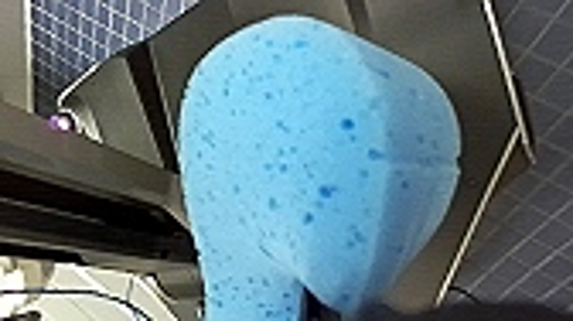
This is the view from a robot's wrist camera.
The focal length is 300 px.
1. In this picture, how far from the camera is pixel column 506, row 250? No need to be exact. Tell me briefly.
About 58 cm.
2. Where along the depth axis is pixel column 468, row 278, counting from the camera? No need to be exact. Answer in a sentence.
The depth is 63 cm.
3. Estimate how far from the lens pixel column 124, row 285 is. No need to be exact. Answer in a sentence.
Pixel column 124, row 285 sits about 110 cm away.
